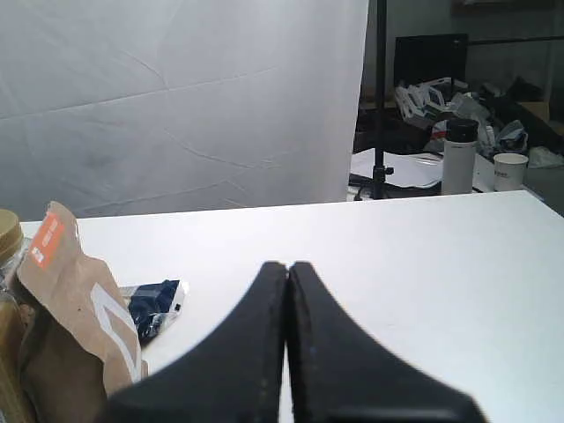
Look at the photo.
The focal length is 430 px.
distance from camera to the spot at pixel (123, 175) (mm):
1046
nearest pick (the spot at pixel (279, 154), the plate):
not in the image
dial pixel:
not visible
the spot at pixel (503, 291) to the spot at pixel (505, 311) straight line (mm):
35
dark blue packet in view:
1
